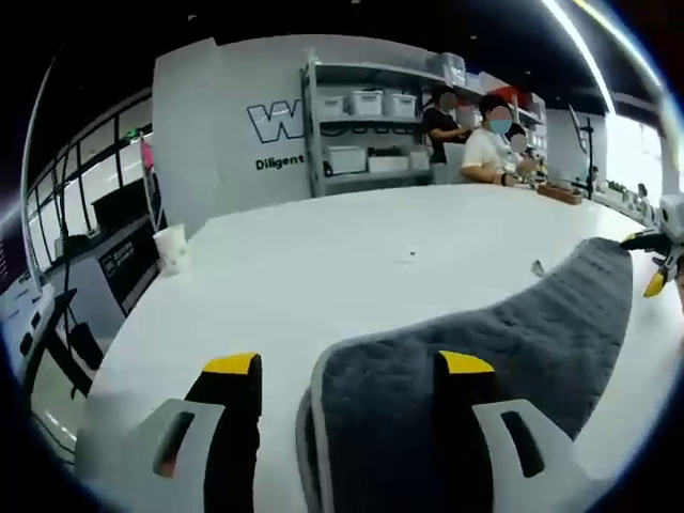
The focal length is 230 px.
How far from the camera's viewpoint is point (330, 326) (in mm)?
218

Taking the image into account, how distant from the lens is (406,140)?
2606mm

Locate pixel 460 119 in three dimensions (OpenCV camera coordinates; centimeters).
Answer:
(150.0, -180.5, 232.1)

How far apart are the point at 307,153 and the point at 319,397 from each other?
254.7cm

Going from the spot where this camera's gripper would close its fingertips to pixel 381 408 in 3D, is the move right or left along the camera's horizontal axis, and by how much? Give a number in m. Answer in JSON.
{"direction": "right", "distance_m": 0.025}

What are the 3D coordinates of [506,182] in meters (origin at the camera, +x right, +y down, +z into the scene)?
(0.933, -0.430, 1.035)

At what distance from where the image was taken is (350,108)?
5.968 ft

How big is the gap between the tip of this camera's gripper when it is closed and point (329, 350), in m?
0.05

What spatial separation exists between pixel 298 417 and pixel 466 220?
51.9cm

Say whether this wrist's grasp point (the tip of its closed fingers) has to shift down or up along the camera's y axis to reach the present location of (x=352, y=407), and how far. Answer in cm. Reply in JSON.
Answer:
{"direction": "down", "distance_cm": 4.8}

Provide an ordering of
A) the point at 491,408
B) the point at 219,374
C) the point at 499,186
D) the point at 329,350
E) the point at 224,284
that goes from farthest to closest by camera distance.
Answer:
the point at 499,186 > the point at 224,284 > the point at 329,350 > the point at 219,374 > the point at 491,408

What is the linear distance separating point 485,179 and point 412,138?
182.6 cm

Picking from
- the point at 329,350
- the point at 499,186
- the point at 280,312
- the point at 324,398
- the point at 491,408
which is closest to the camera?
the point at 491,408

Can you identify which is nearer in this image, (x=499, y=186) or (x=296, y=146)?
(x=499, y=186)

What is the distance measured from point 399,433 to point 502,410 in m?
0.08

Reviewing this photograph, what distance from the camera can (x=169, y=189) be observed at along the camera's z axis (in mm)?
1768

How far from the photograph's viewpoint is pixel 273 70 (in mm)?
1801

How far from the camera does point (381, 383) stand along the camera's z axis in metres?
0.14

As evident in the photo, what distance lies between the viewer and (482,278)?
263 mm

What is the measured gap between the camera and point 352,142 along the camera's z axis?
95.62 inches

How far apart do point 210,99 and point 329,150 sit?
1494 millimetres

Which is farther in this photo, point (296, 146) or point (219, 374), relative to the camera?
point (296, 146)

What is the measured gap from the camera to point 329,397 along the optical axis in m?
0.13

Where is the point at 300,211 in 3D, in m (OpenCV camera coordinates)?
(-0.140, -0.137, 0.677)

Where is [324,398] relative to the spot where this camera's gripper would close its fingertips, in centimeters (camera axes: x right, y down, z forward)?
(-1.2, 4.4, 0.5)

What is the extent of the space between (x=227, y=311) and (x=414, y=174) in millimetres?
2525

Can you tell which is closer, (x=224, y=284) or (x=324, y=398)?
(x=324, y=398)
